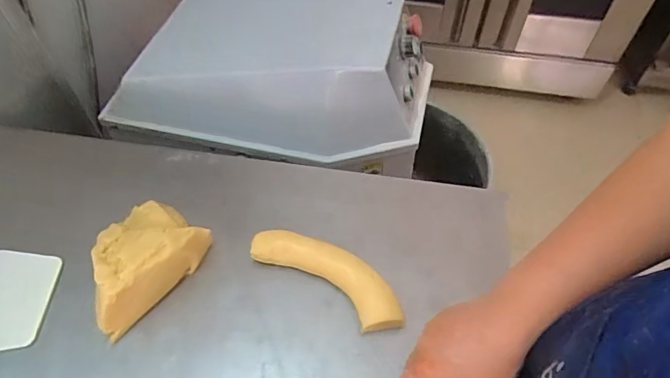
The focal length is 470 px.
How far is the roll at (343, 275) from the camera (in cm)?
54.9
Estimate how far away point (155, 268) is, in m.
0.512
